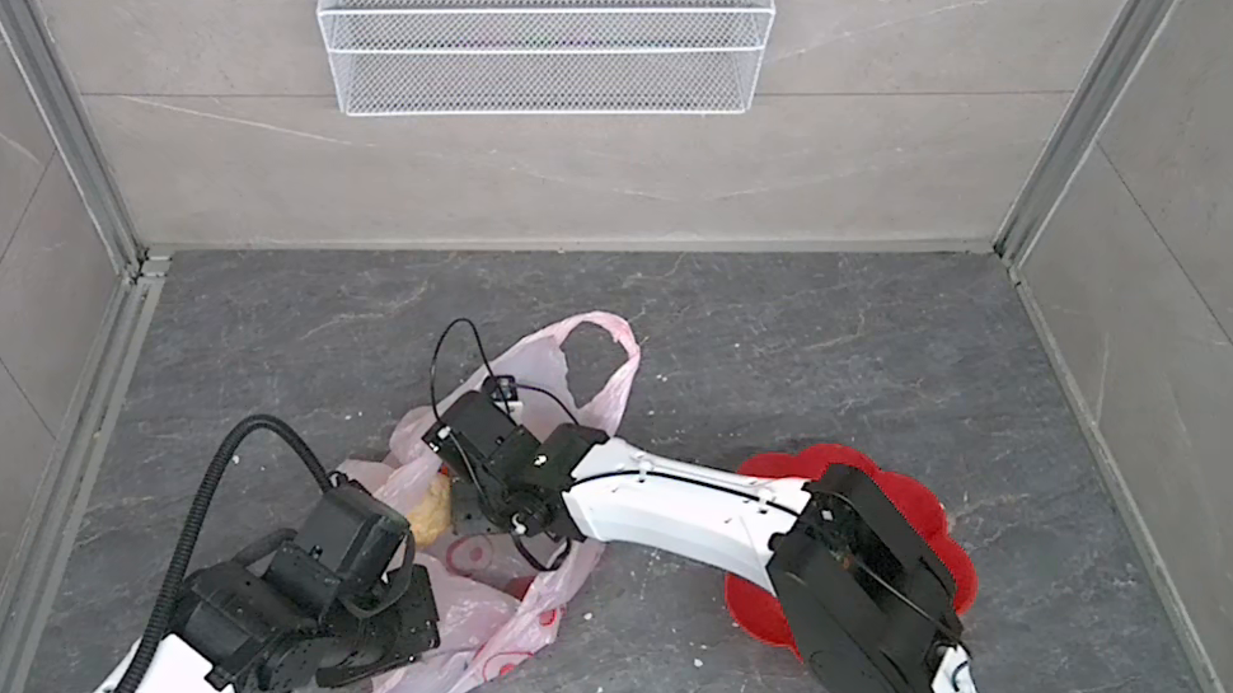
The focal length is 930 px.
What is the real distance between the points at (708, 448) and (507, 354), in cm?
31.7
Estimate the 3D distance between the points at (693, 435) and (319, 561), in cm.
56.3
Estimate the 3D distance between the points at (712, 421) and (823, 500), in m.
0.491
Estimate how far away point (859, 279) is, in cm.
120.7
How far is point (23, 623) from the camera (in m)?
0.932
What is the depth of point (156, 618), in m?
0.527
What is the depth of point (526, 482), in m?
0.693
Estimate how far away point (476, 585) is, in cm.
84.0
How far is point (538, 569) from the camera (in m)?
0.803
